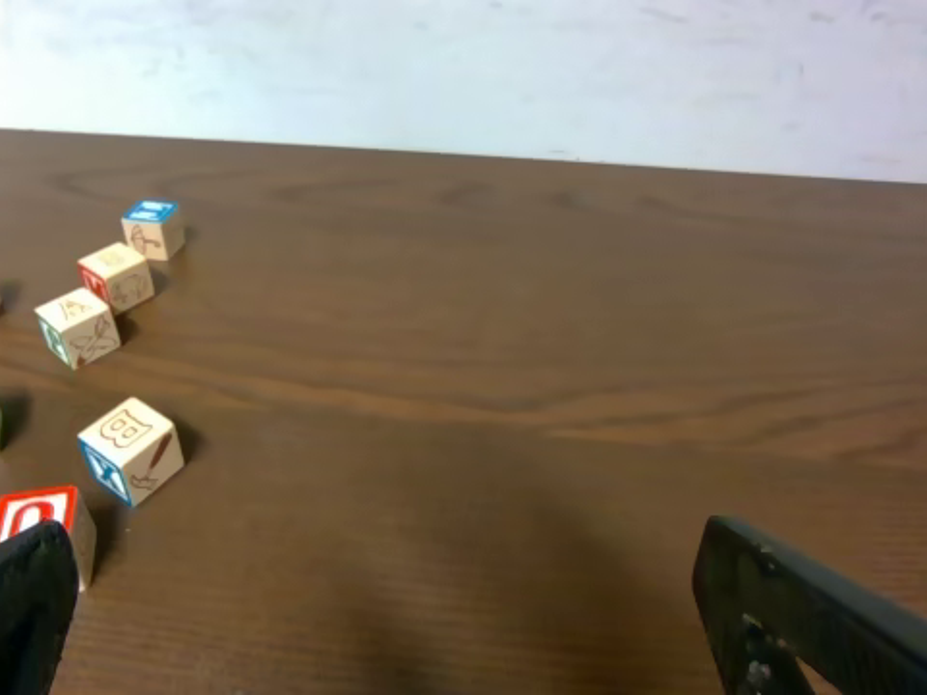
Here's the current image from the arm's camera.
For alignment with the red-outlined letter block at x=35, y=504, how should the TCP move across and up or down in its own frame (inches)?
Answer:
Go 5.2 in to the left and 3.4 in down.
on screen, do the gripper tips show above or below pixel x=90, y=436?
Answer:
The gripper tips appear below pixel x=90, y=436 in the frame.
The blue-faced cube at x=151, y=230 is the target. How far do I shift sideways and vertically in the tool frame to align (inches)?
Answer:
Aligning the claw with the blue-faced cube at x=151, y=230 in the end effector's frame takes 5.9 in to the left and 1.3 in down.
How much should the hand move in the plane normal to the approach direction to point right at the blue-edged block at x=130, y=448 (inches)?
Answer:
In the end effector's frame, pointing the fingers straight at the blue-edged block at x=130, y=448 calls for a shift of 4.1 in to the left and 3.1 in down.
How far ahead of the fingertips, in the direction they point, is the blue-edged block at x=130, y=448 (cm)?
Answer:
Approximately 15.0 cm.
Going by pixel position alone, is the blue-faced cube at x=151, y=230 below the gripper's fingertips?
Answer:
No.
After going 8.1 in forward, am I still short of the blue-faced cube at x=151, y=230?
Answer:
Yes.
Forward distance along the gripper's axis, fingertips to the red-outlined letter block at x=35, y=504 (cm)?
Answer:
I'd say 12.2 cm.
